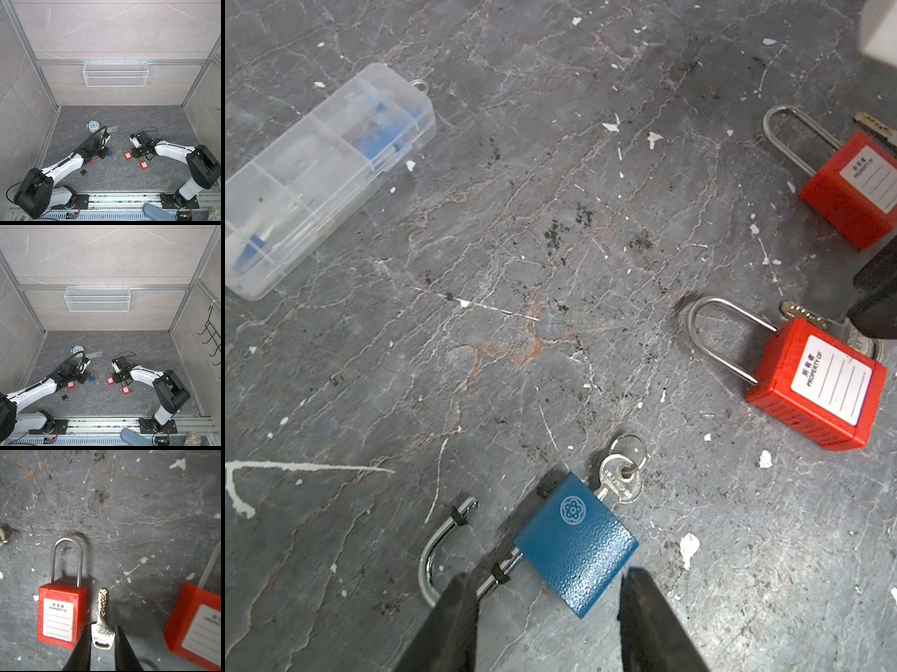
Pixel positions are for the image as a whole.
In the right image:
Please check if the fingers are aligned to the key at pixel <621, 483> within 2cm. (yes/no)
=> no
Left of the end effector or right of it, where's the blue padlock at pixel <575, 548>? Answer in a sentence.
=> To center on the blue padlock at pixel <575, 548>, the arm must translate right.
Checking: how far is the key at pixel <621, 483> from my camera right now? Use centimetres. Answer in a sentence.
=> The camera sees the key at pixel <621, 483> at a depth of 17.6cm.
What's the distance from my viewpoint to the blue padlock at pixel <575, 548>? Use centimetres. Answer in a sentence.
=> In camera coordinates, the blue padlock at pixel <575, 548> has a depth of 16.1cm.
